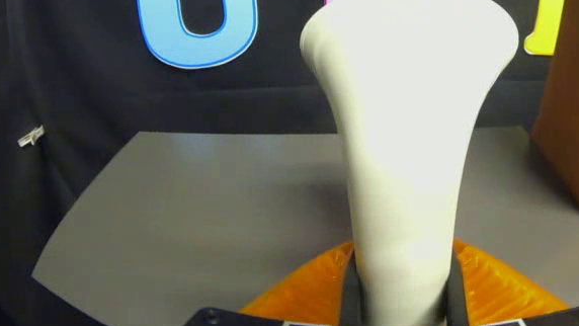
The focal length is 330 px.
Q: Under 20 cm from the camera, the grey bench near (195, 211)? (yes/no)
A: No
Q: Let me know the depth of the cream-white garment steamer near (406, 130). Tell me briefly.
A: The distance between the lens and the cream-white garment steamer near (406, 130) is 10.4 cm.
Q: how much further is point (154, 49) than point (534, 297) from the cam
Tell me briefly.
A: The front-to-back separation from point (534, 297) back to point (154, 49) is 60.1 cm.
Q: What distance is point (252, 229) from the camera at? Tell me briefly.
A: Relative to the camera, point (252, 229) sits at a depth of 28.1 cm.
